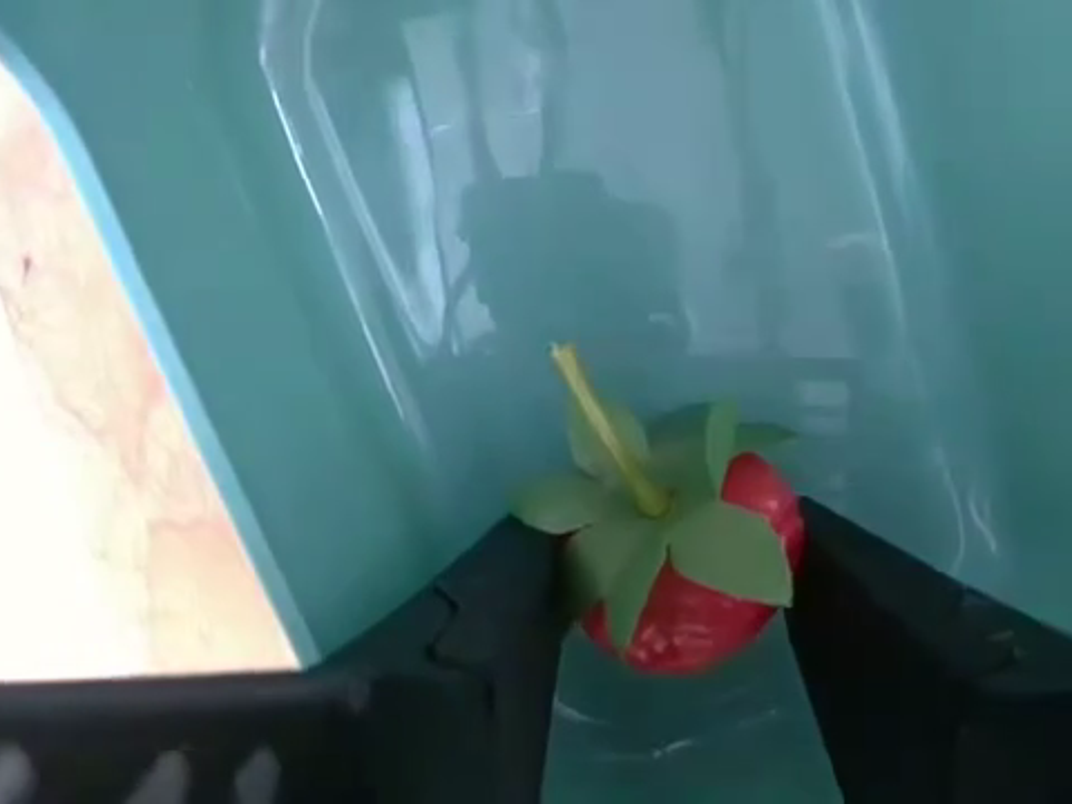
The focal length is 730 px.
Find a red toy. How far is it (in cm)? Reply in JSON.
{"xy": [673, 514], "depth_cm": 8.6}
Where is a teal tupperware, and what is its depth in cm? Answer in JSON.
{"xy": [921, 222], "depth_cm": 9.9}
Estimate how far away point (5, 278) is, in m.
0.10
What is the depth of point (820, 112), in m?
0.10
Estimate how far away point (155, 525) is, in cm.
10.3
